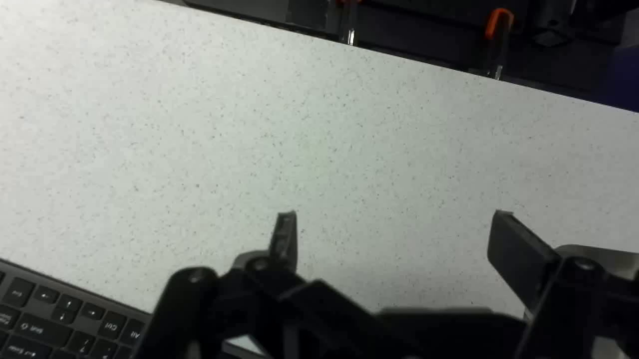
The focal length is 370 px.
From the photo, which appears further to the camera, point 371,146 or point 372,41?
point 372,41

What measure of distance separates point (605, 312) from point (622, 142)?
0.38m

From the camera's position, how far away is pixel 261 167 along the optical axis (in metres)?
0.33

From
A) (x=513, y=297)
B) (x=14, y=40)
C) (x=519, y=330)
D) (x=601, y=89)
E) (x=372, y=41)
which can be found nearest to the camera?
(x=519, y=330)

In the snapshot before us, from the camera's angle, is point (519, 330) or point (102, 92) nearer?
point (519, 330)

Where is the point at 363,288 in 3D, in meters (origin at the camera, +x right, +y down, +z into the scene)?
(0.041, 0.105, 0.356)

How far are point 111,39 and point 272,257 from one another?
0.27m

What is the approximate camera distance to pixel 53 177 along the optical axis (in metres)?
0.30

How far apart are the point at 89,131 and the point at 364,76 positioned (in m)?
0.24

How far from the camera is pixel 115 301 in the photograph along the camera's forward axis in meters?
0.31

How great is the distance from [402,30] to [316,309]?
1.396 feet

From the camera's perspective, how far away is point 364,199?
34.7 cm

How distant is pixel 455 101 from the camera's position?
1.165 feet

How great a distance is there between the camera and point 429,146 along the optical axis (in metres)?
0.35

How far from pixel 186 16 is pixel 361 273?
27.6cm

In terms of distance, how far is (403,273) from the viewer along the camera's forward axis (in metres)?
0.36

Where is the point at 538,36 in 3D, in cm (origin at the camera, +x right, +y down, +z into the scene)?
(28.6, -19.0, 48.1)

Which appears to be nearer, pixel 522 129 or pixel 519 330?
pixel 519 330

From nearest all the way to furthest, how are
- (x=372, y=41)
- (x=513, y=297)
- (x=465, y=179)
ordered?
(x=465, y=179)
(x=513, y=297)
(x=372, y=41)

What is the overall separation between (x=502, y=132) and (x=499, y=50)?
0.480 feet

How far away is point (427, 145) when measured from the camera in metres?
0.35

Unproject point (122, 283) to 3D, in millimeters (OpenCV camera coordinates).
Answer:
(-171, 88, 314)

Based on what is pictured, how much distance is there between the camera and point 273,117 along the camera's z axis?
0.32 m
